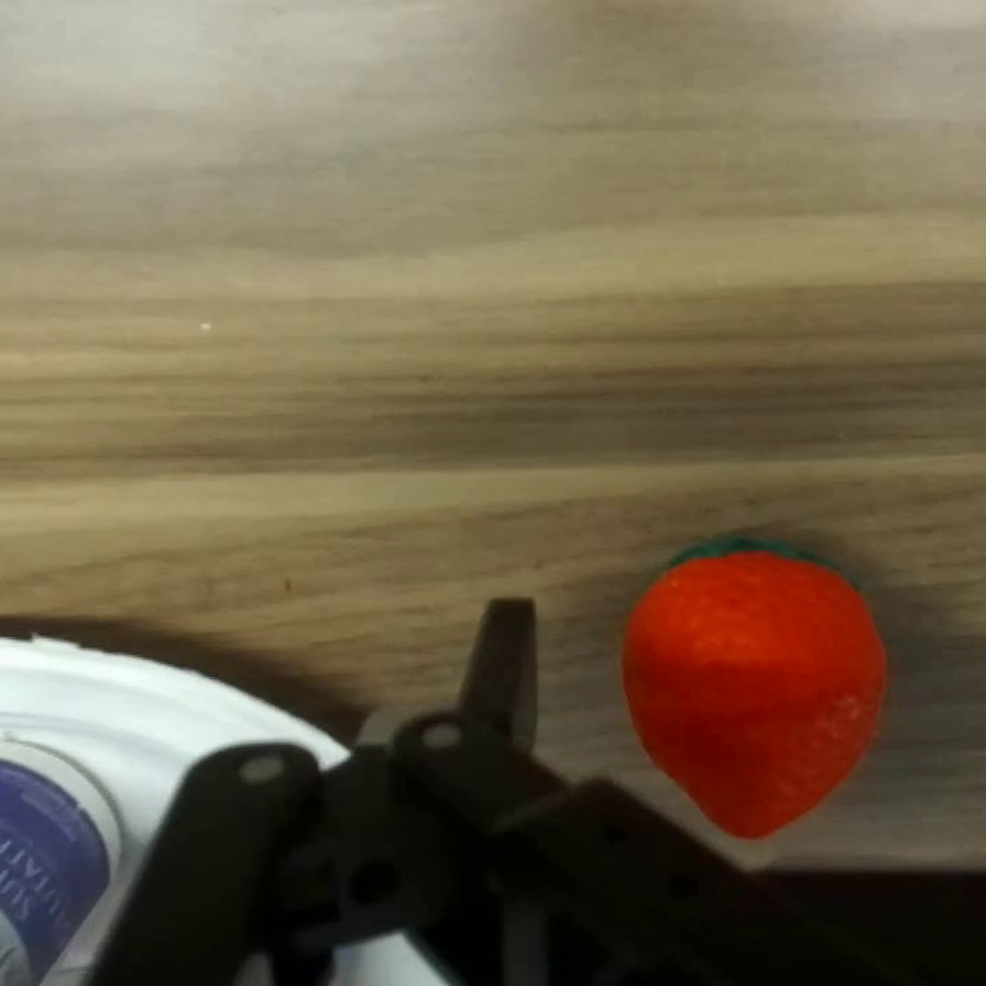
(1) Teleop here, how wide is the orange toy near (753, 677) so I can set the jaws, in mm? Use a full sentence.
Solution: The breadth of the orange toy near (753, 677) is about 45 mm.
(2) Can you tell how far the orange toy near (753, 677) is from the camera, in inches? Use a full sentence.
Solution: The orange toy near (753, 677) is at a depth of 6.1 in.
